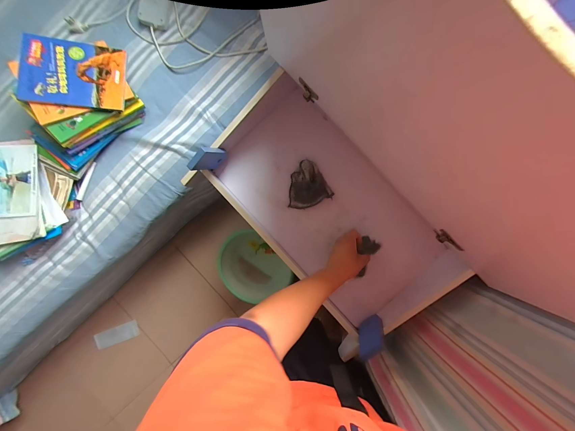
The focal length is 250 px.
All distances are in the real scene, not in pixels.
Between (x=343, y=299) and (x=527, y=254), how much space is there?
38.9 centimetres

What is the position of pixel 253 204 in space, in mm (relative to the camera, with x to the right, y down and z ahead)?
(-90, -28, 680)

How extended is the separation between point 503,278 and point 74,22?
1318 millimetres

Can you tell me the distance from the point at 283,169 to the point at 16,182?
750 mm

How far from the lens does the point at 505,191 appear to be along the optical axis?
461 mm

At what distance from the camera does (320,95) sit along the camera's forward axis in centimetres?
58.9

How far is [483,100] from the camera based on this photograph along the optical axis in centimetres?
46.1

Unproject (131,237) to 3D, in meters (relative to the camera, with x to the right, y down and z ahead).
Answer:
(-0.502, 0.070, 0.814)

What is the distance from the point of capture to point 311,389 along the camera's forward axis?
396mm

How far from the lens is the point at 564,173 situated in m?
0.39

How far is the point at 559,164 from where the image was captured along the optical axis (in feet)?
1.28

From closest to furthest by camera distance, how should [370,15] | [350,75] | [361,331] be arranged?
[370,15], [350,75], [361,331]

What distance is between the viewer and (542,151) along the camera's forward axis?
1.332 ft

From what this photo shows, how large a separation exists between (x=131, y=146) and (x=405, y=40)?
0.78 meters

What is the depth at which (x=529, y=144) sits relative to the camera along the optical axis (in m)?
0.42

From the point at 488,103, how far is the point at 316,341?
0.61m

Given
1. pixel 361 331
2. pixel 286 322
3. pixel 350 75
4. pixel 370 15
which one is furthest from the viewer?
pixel 361 331

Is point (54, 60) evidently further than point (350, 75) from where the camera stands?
Yes

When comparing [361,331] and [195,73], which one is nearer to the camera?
[361,331]

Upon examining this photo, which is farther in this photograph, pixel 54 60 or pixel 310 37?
pixel 54 60

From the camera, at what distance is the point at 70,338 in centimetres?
132.2

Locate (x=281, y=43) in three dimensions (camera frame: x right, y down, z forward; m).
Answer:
(-0.012, -0.364, 0.536)

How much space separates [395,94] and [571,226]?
1.252ft
